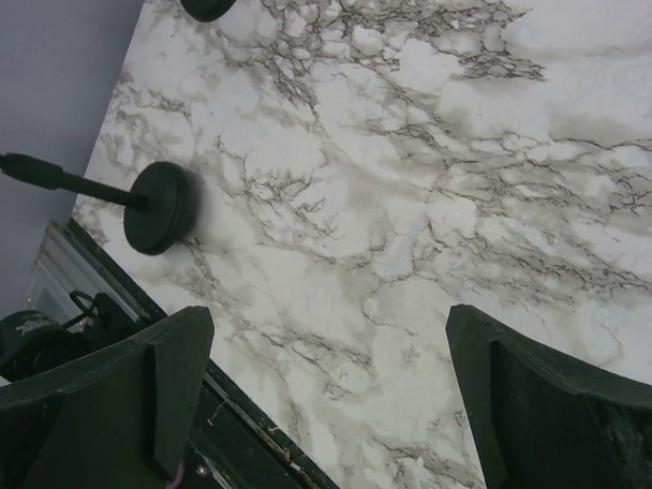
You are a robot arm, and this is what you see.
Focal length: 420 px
In the left-right direction, the black stand at pixel [161, 203] is displaced from the claw by 200 millimeters to the left.
Counting only the direction the gripper points, the black stand at pixel [161, 203] is ahead of the jaw tips by 275 millimeters.
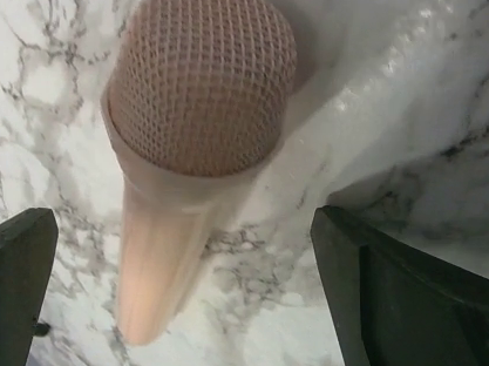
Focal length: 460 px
In the left-right direction, the microphone is displaced from the claw by 4 millimeters to the right.
